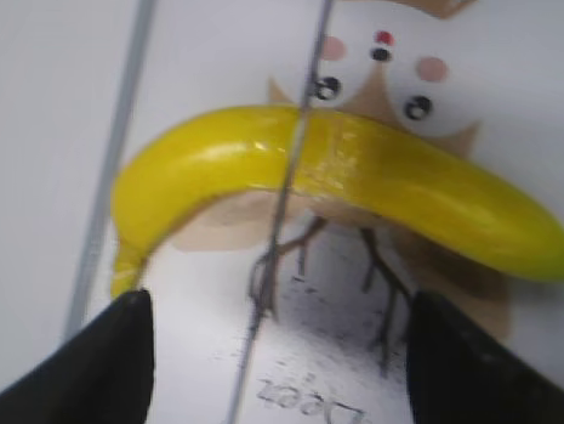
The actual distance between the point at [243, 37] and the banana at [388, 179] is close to 3.7 inches.
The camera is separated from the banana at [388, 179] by 8.7 inches.
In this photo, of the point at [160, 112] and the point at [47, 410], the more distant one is the point at [160, 112].
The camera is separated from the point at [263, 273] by 10.1 inches.
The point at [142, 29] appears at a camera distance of 10.4 inches.
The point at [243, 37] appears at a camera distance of 10.2 inches.
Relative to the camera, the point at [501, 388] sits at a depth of 3.4 inches.
